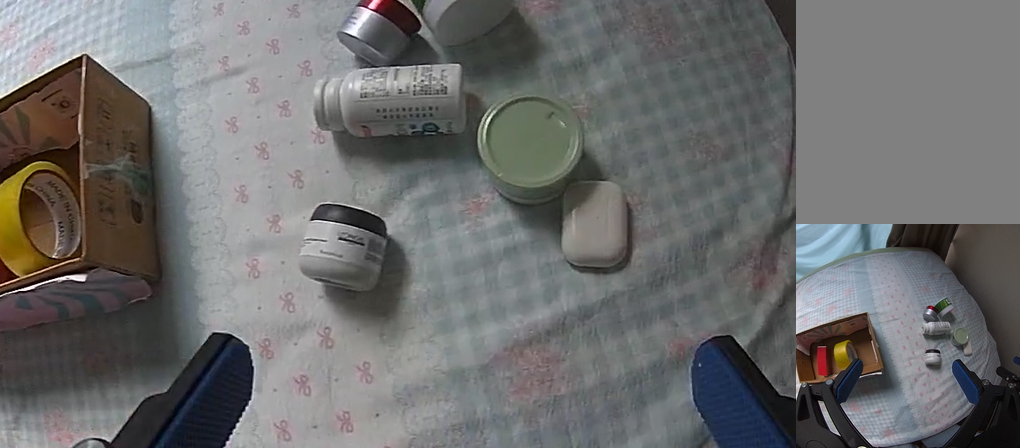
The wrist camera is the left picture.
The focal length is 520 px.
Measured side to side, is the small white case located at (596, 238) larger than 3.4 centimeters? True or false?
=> true
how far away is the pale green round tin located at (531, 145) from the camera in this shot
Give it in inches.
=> 13.2 inches
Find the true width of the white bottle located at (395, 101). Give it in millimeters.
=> 48 millimeters
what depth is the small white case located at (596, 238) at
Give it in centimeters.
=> 33.8 centimeters
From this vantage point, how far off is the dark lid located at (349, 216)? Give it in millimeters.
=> 330 millimeters
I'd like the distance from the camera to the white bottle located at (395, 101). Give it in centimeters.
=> 34.7 centimeters
